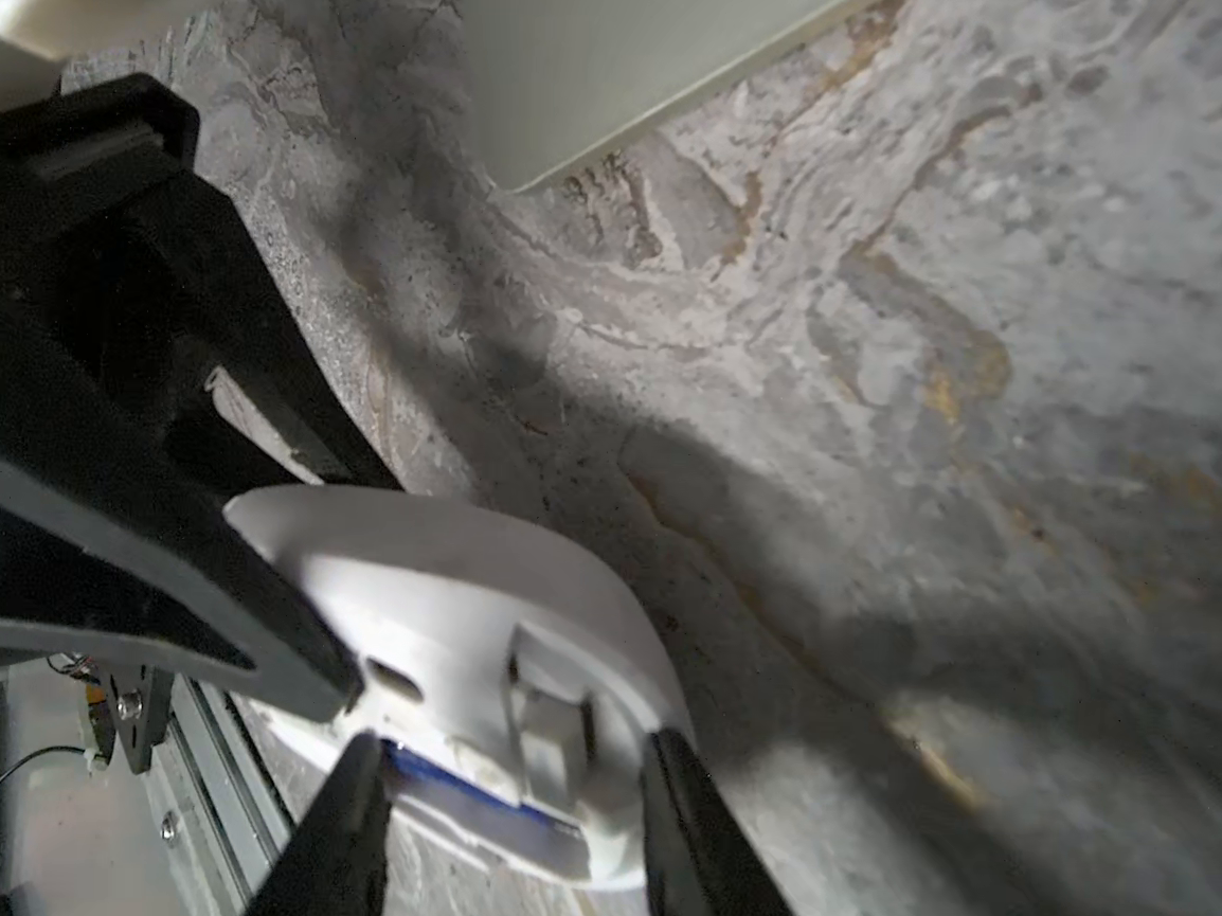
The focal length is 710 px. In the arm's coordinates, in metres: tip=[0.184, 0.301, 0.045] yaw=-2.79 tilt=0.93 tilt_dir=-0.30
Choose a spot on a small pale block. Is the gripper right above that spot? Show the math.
Small pale block: pixel (550, 730)
Spot straight below the gripper: (552, 764)
Error right in the image ≈ 0.000 m
Error up in the image ≈ 0.004 m
Image right, in the arm's axes = (cos(yaw), sin(yaw)) = (cos(-2.79), sin(-2.79)) = (-0.939, -0.344)
Image up, in the arm's axes = (-sin(yaw), cos(yaw)) = (0.344, -0.939)
Move = error right × image right + error up × image up = 0.000 × (-0.939, -0.344) + 0.004 × (0.344, -0.939) = (0.001, -0.004) m
Goal = tip + move = (0.184, 0.301) + (0.001, -0.004) = (0.185, 0.297) m
Distance to move = √(0.001² + (-0.004)²) = 0.004 m
Lined up (within 0.02 m)? 0.004 < 0.02, so yes
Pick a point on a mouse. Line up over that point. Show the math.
Mouse: pixel (468, 607)
Spot straight below the gripper: (552, 764)
Error right in the image ≈ -0.009 m
Error up in the image ≈ 0.019 m
Image right, in the arm's axes = (cos(yaw), sin(yaw)) = (cos(-2.79), sin(-2.79)) = (-0.939, -0.344)
Image up, in the arm's axes = (-sin(yaw), cos(yaw)) = (0.344, -0.939)
Move = error right × image right + error up × image up = -0.009 × (-0.939, -0.344) + 0.019 × (0.344, -0.939) = (0.015, -0.015) m
Goal = tip + move = (0.184, 0.301) + (0.015, -0.015) = (0.199, 0.286) m
Distance to move = √(0.015² + (-0.015)²) = 0.021 m
Lined up before the move (within 0.02 m)? 0.021 ≥ 0.02, so no
